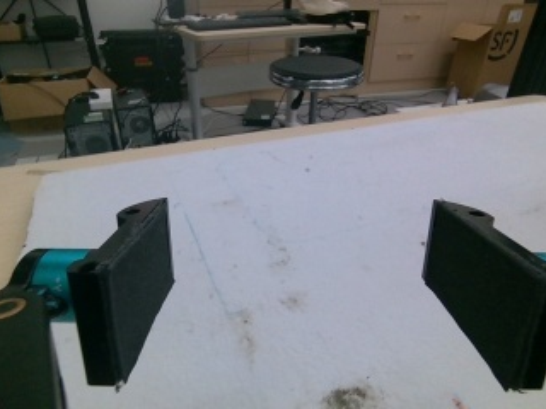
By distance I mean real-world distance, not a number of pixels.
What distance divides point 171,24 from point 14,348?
5.658ft

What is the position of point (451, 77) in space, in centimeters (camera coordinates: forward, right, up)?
(296.3, 141.5, 101.1)

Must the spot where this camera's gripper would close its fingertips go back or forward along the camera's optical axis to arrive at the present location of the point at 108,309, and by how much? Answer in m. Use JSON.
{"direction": "back", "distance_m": 0.046}

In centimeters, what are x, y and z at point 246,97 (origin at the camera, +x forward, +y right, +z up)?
(275.4, -19.8, 79.4)

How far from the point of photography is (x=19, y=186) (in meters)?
0.409

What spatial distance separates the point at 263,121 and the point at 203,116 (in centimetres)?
45.3

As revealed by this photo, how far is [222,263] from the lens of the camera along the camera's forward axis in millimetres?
277

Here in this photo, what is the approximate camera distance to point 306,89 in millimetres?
1161

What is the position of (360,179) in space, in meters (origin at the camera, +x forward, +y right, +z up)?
(0.392, 0.092, 0.026)

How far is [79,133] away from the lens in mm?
1370

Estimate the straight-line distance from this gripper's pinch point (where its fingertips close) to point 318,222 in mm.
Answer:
214

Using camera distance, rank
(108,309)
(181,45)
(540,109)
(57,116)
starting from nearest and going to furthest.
(108,309) → (540,109) → (57,116) → (181,45)

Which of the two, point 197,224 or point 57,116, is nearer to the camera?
point 197,224

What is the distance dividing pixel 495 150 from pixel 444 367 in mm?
351

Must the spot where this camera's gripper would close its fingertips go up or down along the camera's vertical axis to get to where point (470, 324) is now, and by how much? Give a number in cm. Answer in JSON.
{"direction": "down", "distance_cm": 2.1}

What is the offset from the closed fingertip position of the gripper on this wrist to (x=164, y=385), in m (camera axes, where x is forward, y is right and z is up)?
(0.080, -0.064, -0.089)

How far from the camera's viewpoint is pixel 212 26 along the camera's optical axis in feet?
4.794

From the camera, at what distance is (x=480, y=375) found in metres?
0.203

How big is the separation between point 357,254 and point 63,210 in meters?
0.265

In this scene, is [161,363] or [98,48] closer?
[161,363]

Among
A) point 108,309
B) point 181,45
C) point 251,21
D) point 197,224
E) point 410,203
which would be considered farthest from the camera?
point 181,45

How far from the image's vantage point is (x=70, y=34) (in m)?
2.472

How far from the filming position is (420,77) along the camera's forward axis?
3077 millimetres

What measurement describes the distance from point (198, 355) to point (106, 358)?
0.497ft

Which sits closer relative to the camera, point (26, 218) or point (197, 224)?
point (197, 224)

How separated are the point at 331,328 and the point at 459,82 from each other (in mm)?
3174

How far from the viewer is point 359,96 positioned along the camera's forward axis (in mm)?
2991
